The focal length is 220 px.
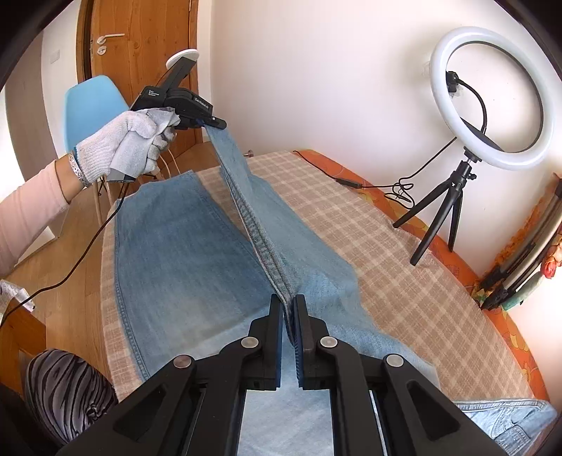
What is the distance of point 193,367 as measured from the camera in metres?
0.060

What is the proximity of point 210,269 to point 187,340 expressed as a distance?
0.112 m

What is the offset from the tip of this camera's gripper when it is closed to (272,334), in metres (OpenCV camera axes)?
(-0.005, 0.001, -0.046)

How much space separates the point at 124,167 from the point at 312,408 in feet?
1.174

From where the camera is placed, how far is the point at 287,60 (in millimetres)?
569

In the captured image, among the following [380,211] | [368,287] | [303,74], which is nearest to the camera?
[368,287]

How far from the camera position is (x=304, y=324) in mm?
89

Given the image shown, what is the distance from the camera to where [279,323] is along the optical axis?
91mm

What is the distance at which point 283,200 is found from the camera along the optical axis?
17.32 inches

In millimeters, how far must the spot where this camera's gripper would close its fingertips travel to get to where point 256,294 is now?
159

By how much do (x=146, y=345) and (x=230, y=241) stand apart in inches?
8.09

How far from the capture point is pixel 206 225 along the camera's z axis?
0.365m

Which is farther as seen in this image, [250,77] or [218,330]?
[250,77]

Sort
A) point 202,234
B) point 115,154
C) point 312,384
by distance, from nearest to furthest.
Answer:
1. point 312,384
2. point 115,154
3. point 202,234

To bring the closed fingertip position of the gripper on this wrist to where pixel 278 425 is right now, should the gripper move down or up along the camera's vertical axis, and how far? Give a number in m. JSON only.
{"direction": "down", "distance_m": 0.157}

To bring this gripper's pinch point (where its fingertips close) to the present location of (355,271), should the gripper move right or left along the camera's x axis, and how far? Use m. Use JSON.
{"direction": "right", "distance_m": 0.112}

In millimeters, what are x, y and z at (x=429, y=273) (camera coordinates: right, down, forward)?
(265, 56, 326)

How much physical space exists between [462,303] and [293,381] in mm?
327

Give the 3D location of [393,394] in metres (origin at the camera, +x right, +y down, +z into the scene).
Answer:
(0.034, 0.046, 0.048)

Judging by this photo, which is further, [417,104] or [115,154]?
[417,104]

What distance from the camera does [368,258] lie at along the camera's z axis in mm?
342

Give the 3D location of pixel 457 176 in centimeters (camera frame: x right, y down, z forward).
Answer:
(29.6, -11.2, 26.8)

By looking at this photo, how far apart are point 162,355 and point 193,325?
0.057 meters

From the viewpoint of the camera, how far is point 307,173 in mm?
530

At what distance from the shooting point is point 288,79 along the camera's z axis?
2.020ft

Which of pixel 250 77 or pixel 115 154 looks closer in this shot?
pixel 115 154

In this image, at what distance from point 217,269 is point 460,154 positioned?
19.29 inches
